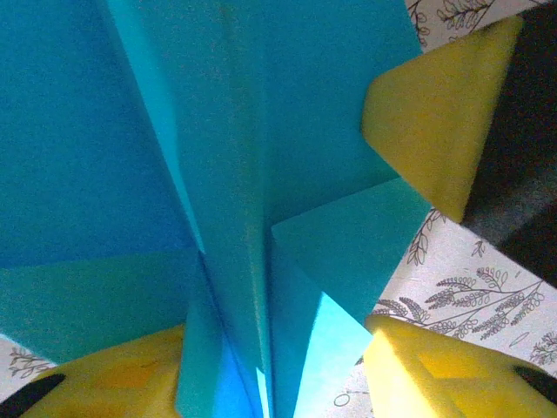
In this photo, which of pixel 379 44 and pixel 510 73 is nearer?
pixel 510 73

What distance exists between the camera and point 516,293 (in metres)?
0.141

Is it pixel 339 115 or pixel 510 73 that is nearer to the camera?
pixel 510 73

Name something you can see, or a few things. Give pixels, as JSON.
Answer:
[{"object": "creased plane", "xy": [261, 174]}]

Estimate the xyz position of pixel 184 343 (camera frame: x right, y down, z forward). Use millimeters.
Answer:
(-22, 30, 75)

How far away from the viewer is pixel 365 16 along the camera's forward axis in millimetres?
78

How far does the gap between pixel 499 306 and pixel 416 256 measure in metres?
0.051

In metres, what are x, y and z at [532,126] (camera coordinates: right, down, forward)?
(0.039, -0.013, 0.052)

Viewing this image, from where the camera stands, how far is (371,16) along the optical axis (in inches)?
3.10

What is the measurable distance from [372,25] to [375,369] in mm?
82

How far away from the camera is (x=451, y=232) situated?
124 mm

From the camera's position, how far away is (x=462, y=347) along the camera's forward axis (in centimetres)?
7.1

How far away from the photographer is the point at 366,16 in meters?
0.078

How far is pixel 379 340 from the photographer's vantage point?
0.079 metres

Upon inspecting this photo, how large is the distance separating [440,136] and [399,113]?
1.3cm

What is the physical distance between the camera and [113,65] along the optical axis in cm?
7.6

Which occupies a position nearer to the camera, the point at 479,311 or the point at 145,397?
the point at 145,397

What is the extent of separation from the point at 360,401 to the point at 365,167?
0.099 meters
